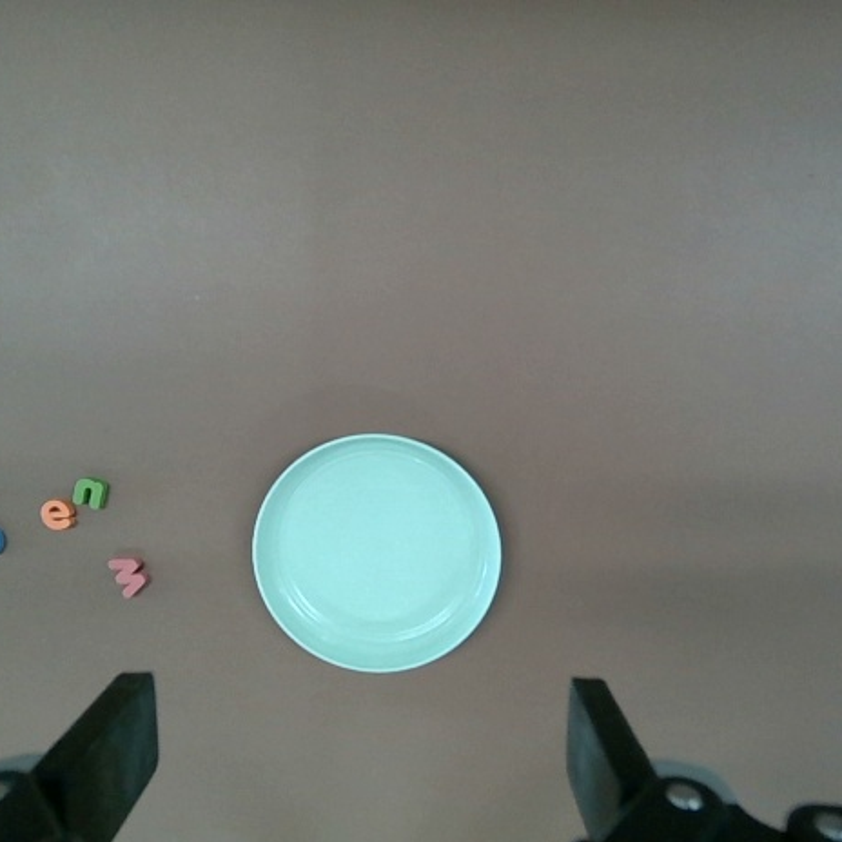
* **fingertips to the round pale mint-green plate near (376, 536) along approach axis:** 40.9 centimetres.
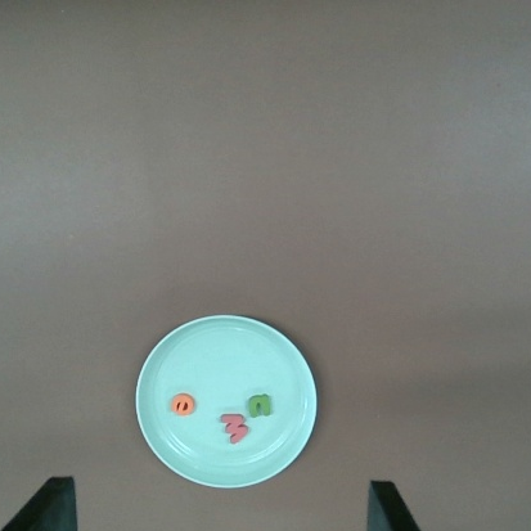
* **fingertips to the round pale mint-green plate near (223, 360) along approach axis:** 39.2 centimetres.
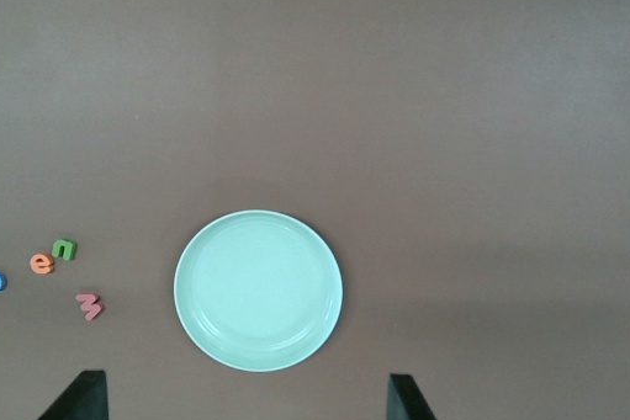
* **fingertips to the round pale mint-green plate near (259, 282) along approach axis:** 41.0 centimetres.
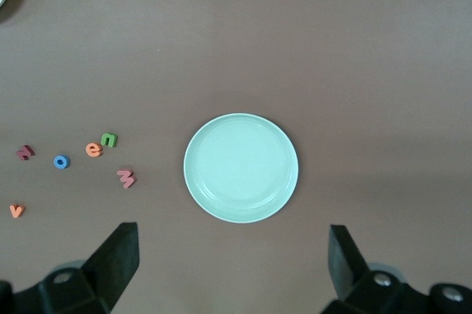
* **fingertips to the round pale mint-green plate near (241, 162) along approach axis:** 40.9 centimetres.
